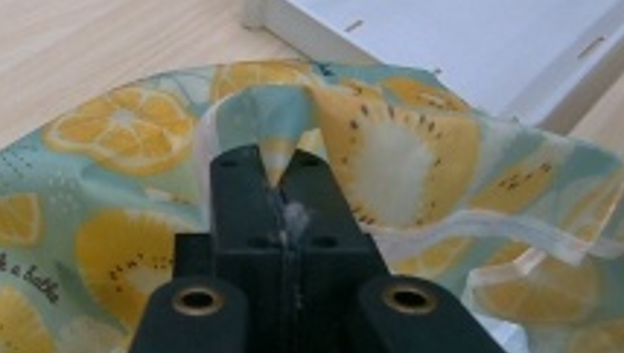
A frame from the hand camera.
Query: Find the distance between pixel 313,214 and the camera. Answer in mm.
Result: The distance from the camera to pixel 313,214 is 94 mm.
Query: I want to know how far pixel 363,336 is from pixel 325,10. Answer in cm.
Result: In the real scene, pixel 363,336 and pixel 325,10 are separated by 40.9 cm, point to point.
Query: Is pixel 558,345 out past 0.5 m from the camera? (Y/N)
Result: N.
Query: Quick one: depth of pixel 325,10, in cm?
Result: The distance from the camera to pixel 325,10 is 45.8 cm.
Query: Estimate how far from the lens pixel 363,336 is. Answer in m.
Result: The depth of pixel 363,336 is 0.073 m.
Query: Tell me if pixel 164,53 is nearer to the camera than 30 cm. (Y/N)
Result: N.
